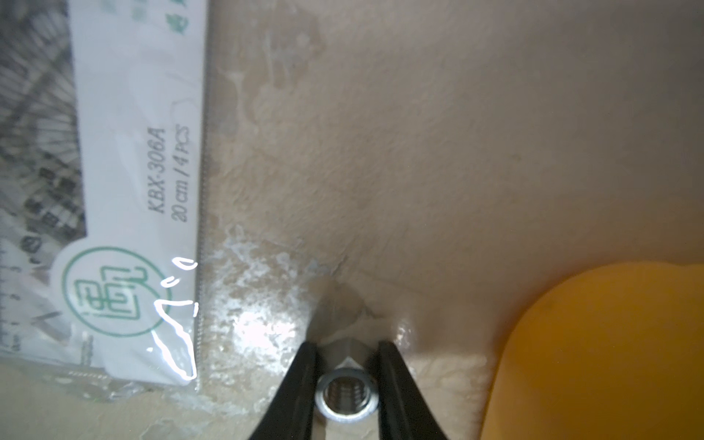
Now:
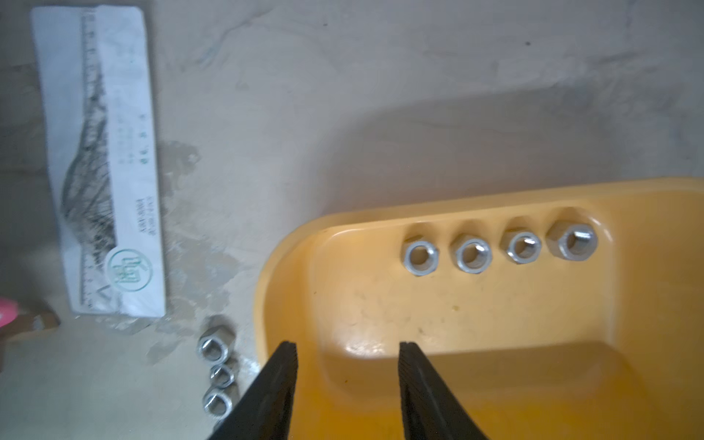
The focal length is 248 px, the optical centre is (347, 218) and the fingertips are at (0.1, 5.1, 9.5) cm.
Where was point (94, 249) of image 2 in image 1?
[23, 231]
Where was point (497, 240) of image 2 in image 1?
out of view
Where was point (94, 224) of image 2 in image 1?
[28, 174]
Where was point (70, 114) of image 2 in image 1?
out of view
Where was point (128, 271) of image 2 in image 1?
[113, 294]
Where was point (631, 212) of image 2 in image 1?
out of view
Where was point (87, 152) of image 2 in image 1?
out of view
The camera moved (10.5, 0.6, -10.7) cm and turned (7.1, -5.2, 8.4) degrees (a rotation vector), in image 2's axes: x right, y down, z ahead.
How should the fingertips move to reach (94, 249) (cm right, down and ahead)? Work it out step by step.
Match in image 1: (23, 231)
Lens distortion: small
With the camera's turn undone = (23, 231) rotated by (-7.1, 5.2, -8.4) degrees = (78, 301)
Parallax in y = 301 - 249 = 52 px
Pixels from centre = 301 - 218 = 83 px
Depth = (focal length * move down - pixels from centre * move ahead) / parallax = (248 * 0.6 - 83 * (-10.7)) / 52 = (148.8 - (-888.1)) / 52 = 1036.9 / 52 = 19.9 cm
Right of the camera ~ -20.5 cm
Down from the camera ~ 2.4 cm
Offset = (right, down, depth) - fingertips = (-20.5, 2.4, 19.9) - (0.1, 5.1, 9.5) = (-20.6, -2.7, 10.4) cm
Is that point where the fingertips would close? no
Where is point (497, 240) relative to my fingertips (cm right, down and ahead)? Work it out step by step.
Match in image 1: out of view, so can't triangulate
Depth ~ 17.8 cm
Right of the camera = (x - centre x) * depth / focal length = (497 - 347) * 17.8 / 248 = 10.8 cm
Down from the camera = (y - centre y) * depth / focal length = (240 - 218) * 17.8 / 248 = 1.6 cm
Offset = (right, down, depth) - fingertips = (10.8, 1.6, 17.8) - (0.1, 5.1, 9.5) = (10.7, -3.5, 8.3) cm
Is that point where the fingertips would close? no
